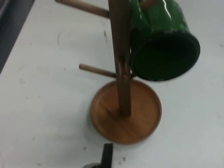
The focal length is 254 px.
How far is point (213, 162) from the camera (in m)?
0.486
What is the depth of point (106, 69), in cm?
59.2
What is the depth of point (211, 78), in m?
0.575
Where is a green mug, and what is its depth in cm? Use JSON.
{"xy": [164, 46], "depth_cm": 35.9}
